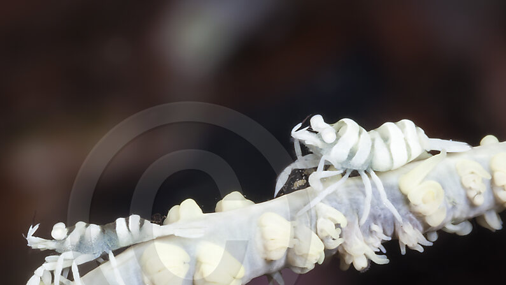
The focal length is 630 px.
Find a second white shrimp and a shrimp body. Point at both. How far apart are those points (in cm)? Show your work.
Second white shrimp: pixel (359, 155), depth: about 4.9 cm
Shrimp body: pixel (90, 247), depth: about 5.2 cm
Difference in the image plane: about 2.3 cm
Depth difference = 5.2 - 4.9 = 0.3 cm
Distance = sqrt(difference in the image plane^2 + depth difference^2) = sqrt(2.3^2 + 0.3^2) = 2.3 cm
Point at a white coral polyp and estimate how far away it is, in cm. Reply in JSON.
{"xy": [217, 273], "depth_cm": 4.7}
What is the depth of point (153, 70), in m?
0.064
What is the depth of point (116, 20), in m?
0.063
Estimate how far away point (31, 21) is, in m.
0.063
